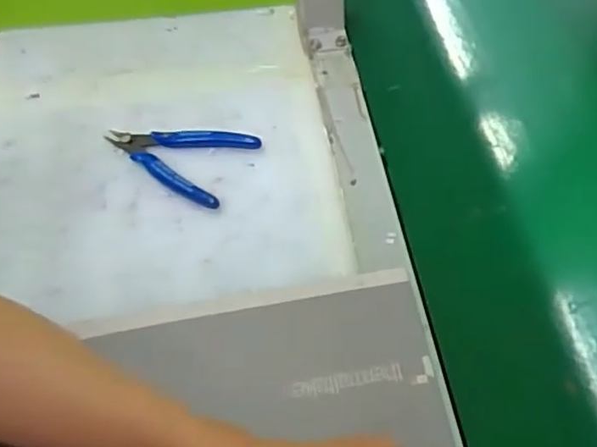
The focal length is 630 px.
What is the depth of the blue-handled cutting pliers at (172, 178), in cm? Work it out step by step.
Edges: (104, 138), (261, 139)
Real size parallel to the image plane ≈ 12.6 cm
Apparent size = √((261 - 104)² + (139 - 138)²) = 157 px
Distance = focal length · real size / apparent size = 630 · 12.6 / 157 = 50.6 cm
